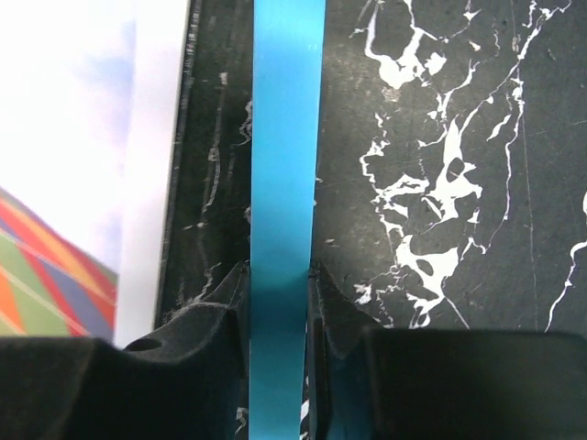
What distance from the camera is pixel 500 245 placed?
0.167 m

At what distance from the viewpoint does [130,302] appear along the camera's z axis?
0.561 feet

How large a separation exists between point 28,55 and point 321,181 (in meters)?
0.116

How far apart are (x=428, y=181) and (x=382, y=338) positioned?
13.2 cm

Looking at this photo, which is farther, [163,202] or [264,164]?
[163,202]

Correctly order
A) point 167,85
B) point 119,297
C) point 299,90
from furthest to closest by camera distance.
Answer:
1. point 119,297
2. point 167,85
3. point 299,90

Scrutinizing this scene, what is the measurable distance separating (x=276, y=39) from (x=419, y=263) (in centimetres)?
10.8

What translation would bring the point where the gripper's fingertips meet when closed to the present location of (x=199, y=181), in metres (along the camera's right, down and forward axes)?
(-0.033, -0.035, 0.011)

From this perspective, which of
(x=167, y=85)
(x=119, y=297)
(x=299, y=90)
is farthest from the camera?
(x=119, y=297)

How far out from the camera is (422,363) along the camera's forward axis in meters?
0.032

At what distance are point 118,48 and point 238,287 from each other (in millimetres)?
98

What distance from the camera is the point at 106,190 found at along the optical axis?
15.8 cm

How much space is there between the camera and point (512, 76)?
0.148 metres

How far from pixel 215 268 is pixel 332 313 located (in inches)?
3.52

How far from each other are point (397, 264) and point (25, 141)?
0.512ft

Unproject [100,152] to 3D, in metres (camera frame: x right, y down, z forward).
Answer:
(-0.074, -0.026, 0.154)

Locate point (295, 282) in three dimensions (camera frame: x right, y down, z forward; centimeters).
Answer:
(0.1, 2.1, 13.2)

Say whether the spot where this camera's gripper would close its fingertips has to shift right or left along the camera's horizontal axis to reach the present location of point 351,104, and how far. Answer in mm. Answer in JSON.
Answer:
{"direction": "right", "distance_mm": 27}

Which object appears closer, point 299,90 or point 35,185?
point 299,90

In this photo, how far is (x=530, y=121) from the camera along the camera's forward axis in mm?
152

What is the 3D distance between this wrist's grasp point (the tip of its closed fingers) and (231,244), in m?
0.030

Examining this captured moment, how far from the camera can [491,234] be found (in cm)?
16.6

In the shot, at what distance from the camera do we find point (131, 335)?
175 millimetres

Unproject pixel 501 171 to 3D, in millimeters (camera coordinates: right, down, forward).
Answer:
(84, -19, 158)

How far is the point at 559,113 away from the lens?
0.496 ft

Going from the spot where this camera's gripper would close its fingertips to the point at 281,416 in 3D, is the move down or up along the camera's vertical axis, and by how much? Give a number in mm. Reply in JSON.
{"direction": "down", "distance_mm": 54}
